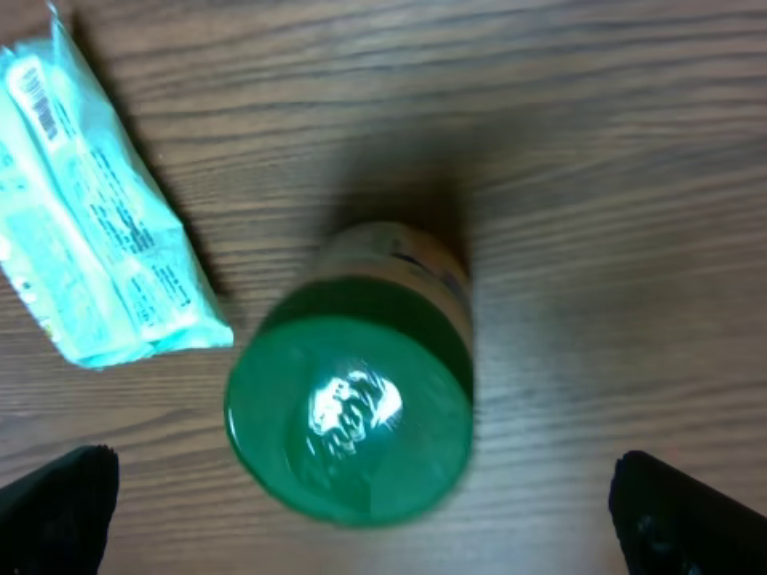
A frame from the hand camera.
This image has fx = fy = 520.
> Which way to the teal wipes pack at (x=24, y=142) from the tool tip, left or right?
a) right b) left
b)
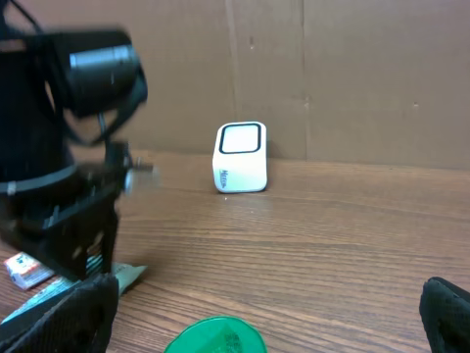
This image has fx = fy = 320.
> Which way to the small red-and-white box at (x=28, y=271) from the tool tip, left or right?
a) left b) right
a)
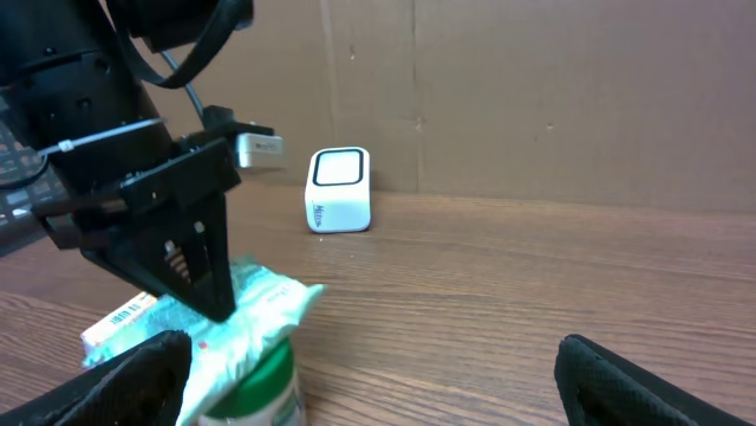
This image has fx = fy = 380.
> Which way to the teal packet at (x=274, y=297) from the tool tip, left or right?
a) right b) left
b)
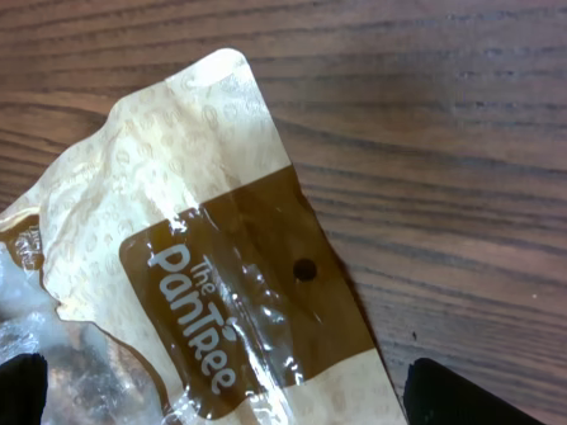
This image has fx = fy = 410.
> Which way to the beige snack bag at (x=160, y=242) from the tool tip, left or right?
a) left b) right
a)
